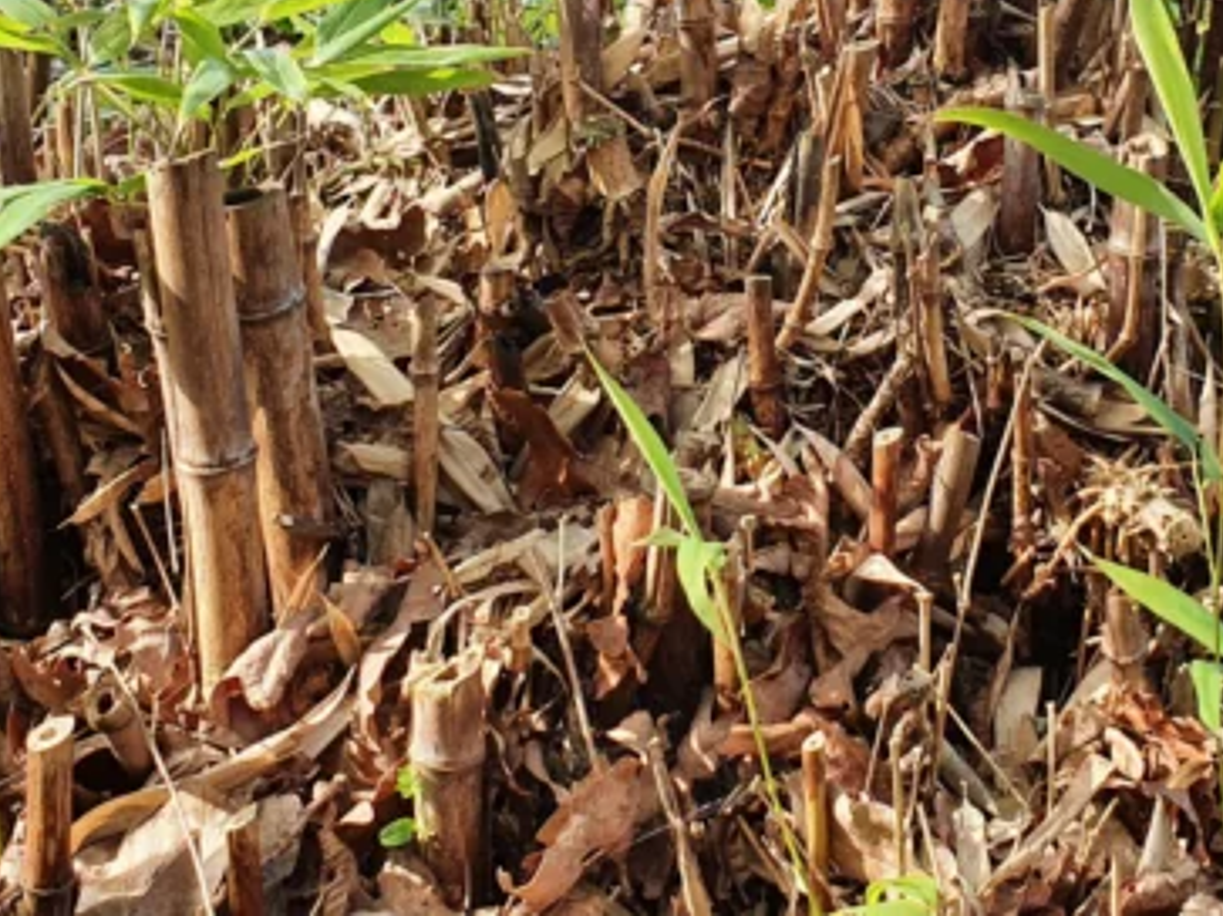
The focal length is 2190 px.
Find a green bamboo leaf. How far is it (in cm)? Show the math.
Position in the image: (1086, 163)
Opposite edges: (938, 112), (1204, 223)
Size in the image = sqrt((1204 - 938)^2 + (223 - 112)^2) = 288 px
Physical size ≈ 11.0 cm
Depth = focal length * physical size / size in the image = 2190 * 11.0 / 288 = 83.6 cm
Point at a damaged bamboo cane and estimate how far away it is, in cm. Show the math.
Position in the image: (207, 412)
Opposite edges: (180, 163), (220, 675)
Size in the image = sqrt((220 - 180)^2 + (675 - 163)^2) = 514 px
Physical size ≈ 19.7 cm
Depth = focal length * physical size / size in the image = 2190 * 19.7 / 514 = 83.9 cm
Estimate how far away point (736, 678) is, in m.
0.877
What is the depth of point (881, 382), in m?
1.009
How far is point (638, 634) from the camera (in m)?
0.886
